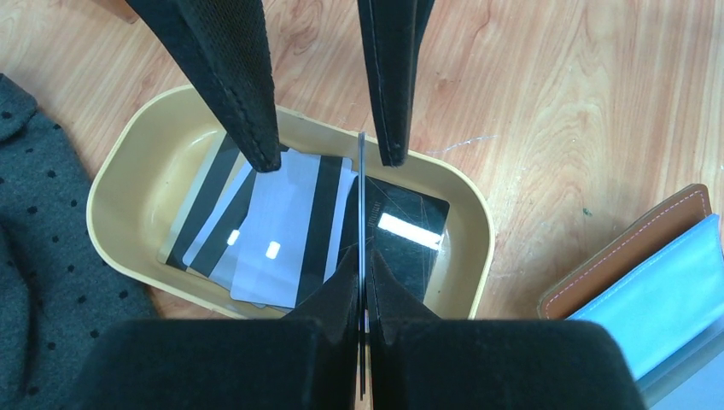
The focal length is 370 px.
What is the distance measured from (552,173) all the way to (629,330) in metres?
0.094

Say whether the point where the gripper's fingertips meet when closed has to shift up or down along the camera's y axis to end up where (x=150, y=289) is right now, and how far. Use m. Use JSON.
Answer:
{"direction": "down", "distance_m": 0.027}

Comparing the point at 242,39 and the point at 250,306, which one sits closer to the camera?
the point at 242,39

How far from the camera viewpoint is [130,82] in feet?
0.788

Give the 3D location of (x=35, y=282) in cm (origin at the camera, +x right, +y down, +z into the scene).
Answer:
(-18.2, 4.0, 19.9)

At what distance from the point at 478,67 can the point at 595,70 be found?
3.01 inches

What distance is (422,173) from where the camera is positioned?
0.626 feet

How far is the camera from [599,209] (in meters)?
0.214

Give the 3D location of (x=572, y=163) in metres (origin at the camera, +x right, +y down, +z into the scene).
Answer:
(0.124, -0.027, 0.222)

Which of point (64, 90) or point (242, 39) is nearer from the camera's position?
point (242, 39)

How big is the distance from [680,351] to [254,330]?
230 mm

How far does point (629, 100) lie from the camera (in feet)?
0.763

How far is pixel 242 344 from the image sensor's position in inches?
1.28

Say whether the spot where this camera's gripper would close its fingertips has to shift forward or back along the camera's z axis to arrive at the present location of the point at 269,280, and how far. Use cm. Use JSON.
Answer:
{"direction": "forward", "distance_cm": 4.5}

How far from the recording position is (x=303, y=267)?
0.195m

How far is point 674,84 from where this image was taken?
235 mm

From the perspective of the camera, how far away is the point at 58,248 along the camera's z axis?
0.671 ft

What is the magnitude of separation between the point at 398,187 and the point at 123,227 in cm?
14.8

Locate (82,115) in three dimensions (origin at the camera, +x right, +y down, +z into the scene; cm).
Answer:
(-18.4, -6.0, 23.4)

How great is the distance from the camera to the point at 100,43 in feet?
0.814

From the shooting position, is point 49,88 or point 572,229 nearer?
point 572,229

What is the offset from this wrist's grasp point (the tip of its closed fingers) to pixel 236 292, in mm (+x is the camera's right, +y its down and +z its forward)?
(-69, 26, 44)

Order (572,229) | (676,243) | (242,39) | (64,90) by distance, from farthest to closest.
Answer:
(64,90) > (572,229) > (676,243) > (242,39)

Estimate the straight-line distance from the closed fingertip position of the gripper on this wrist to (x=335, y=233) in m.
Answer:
0.054

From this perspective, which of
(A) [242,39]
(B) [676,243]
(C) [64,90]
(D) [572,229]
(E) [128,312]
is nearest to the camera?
(A) [242,39]

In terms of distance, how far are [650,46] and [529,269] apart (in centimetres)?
17.6

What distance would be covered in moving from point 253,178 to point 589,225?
7.69 inches
